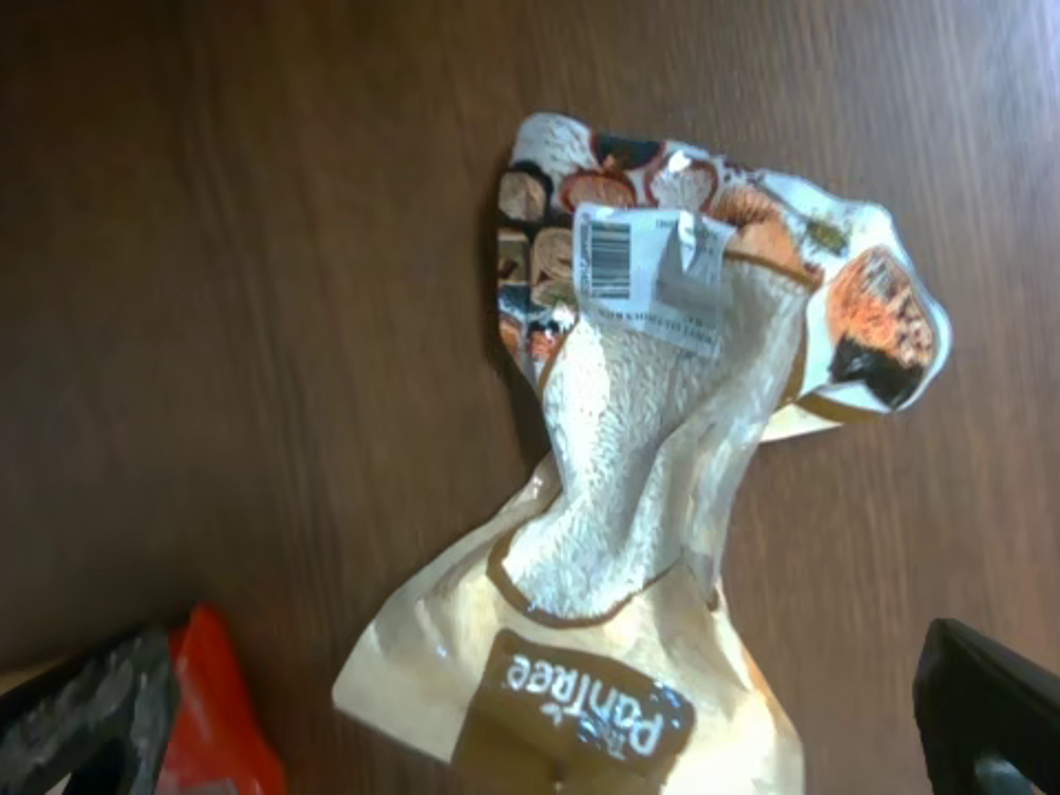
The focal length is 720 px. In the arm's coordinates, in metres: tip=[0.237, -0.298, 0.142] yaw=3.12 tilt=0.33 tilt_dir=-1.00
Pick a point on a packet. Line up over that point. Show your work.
Packet: at (716, 305)
Going straight down, the gripper lands at: (632, 445)
Offset right in the picture: about 0.023 m
Offset up in the picture: about 0.044 m
Picture right, in the arm's axes = (cos(yaw), sin(yaw)) = (cos(3.12), sin(3.12)) = (-1.000, 0.022)
Picture up, in the arm's axes = (-sin(yaw), cos(yaw)) = (-0.022, -1.000)
Move = offset right * picture right + offset up * picture up = 0.023 * (-1.000, 0.022) + 0.044 * (-0.022, -1.000) = (-0.024, -0.043) m
Target = tip + move = (0.237, -0.298) + (-0.024, -0.043) = (0.213, -0.341) m
Distance to move = sqrt((-0.024)^2 + (-0.043)^2) = 0.049 m
Lined up before moving (within 0.02 m)? 0.049 >= 0.02, so no
